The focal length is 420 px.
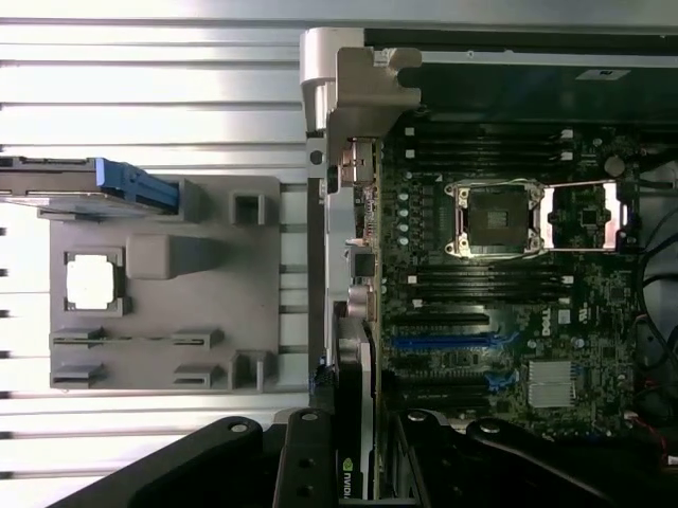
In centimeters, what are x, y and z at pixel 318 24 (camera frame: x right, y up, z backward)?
(-1.9, 22.8, -40.3)

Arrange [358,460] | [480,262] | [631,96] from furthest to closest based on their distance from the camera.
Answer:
[480,262] > [631,96] > [358,460]

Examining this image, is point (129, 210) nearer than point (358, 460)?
No

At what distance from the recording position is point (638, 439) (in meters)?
0.404

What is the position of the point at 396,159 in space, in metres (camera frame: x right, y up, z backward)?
(0.055, 0.093, -0.389)

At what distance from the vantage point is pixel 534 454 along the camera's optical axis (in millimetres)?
88

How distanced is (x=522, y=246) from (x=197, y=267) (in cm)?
29.8

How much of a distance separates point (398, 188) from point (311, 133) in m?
0.095

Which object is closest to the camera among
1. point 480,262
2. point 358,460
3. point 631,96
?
point 358,460

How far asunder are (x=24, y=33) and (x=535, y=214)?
1.698 ft

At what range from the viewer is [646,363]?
0.409 metres

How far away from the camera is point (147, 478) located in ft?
0.254

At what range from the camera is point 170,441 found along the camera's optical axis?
0.408 metres

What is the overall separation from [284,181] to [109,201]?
0.561 feet

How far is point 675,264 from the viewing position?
16.48 inches

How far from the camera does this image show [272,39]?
0.402m

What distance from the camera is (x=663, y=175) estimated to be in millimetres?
421

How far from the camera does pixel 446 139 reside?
390 millimetres

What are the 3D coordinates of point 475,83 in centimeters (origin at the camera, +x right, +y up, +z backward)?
(9.5, 12.1, -28.6)

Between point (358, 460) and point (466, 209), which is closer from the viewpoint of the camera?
point (358, 460)

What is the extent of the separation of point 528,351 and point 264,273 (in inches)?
10.48

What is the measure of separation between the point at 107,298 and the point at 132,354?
0.194 feet

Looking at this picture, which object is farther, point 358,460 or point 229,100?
point 229,100
